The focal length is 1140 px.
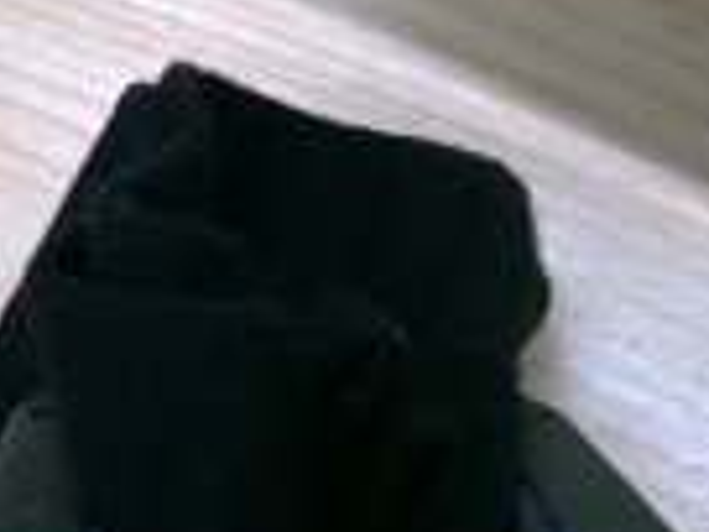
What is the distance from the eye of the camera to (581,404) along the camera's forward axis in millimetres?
118

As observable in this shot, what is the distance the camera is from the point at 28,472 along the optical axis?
0.269 ft

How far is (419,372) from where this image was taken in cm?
8.7

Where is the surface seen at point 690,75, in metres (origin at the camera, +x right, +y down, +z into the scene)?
(0.035, -0.019, 0.129)

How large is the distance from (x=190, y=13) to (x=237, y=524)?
0.289 feet

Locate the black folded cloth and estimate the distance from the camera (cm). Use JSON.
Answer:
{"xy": [289, 372], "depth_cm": 7.4}

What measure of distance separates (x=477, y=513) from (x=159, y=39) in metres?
0.087

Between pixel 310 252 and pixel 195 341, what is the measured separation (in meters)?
0.027

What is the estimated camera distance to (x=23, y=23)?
0.152 meters

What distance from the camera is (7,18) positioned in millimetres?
153

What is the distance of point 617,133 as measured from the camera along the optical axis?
128mm

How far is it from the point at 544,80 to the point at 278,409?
70 millimetres

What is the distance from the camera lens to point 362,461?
8.1 centimetres

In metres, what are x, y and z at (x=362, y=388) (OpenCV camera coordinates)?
(0.000, 0.009, 0.081)

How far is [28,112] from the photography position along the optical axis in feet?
0.482
